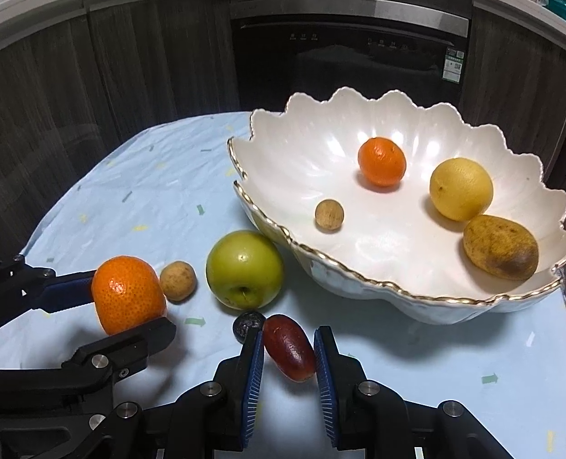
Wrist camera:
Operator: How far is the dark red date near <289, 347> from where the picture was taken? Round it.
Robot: 4 inches.
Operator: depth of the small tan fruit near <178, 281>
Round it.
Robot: 7 inches.
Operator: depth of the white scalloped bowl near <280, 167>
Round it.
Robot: 10 inches.
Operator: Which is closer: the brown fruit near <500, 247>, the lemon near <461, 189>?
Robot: The brown fruit.
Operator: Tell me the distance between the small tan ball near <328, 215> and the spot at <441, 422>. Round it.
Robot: 6 inches.
